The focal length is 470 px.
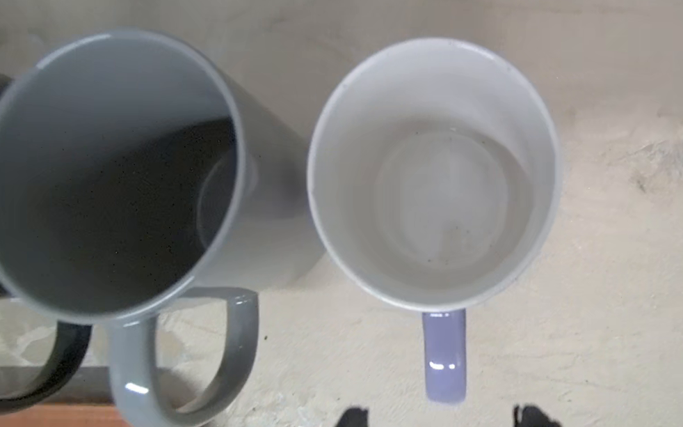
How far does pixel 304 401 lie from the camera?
0.247 meters

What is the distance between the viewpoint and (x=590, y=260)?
0.712ft

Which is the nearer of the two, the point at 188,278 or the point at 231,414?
the point at 188,278

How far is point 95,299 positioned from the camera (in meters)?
0.164

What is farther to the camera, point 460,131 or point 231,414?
point 231,414

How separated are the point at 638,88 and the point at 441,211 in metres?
0.121

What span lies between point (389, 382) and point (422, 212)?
79 millimetres

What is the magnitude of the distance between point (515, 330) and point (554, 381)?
0.094 ft

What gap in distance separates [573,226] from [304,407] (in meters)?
0.157

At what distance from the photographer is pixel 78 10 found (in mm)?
298

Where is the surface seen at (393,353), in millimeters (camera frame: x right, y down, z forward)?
(28, 64, 238)

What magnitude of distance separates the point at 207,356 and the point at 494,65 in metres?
0.195

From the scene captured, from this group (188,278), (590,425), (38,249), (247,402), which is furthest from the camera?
(247,402)

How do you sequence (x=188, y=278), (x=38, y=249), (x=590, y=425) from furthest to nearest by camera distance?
(x=590, y=425) → (x=38, y=249) → (x=188, y=278)

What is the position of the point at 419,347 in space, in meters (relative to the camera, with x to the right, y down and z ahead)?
(0.040, 0.062, 0.235)

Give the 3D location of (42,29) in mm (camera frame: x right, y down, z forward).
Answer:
(-164, -99, 302)

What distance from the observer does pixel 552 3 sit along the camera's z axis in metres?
0.231

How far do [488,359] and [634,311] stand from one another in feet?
0.247

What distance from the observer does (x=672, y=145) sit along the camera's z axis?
0.210 metres

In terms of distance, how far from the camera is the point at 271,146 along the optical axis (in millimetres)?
160

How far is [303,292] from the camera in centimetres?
25.2

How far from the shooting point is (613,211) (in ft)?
0.708

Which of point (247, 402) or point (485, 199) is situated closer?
point (485, 199)
